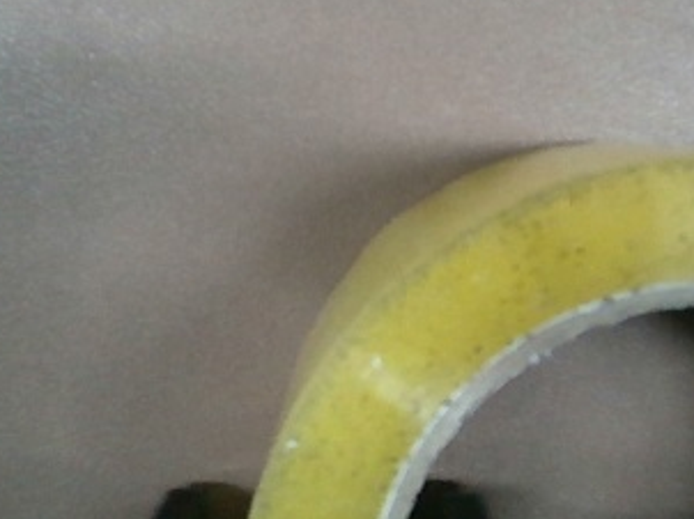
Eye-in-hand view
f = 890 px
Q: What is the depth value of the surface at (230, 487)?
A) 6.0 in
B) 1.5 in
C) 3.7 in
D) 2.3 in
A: A
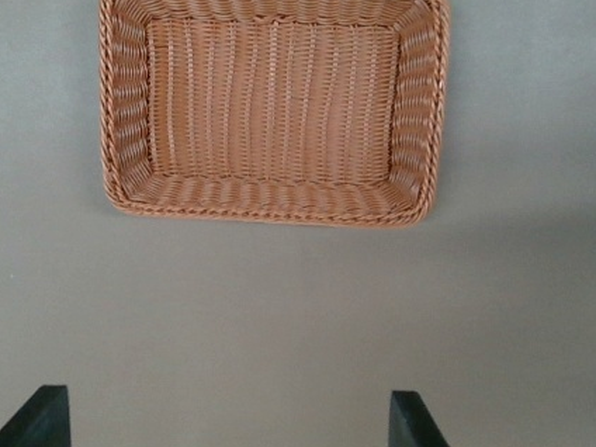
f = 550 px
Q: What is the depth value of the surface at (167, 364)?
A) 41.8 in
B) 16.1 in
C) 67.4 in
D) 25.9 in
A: D
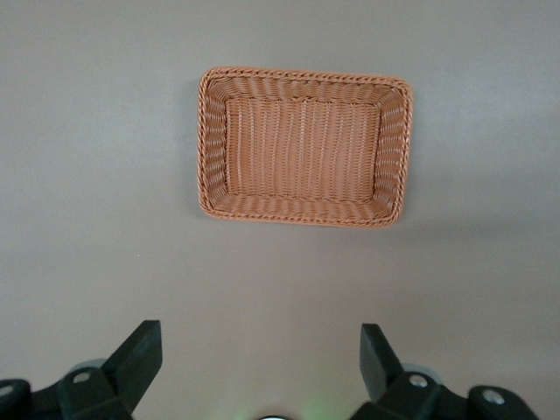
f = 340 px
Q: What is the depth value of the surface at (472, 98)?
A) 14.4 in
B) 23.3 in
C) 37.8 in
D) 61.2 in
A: B
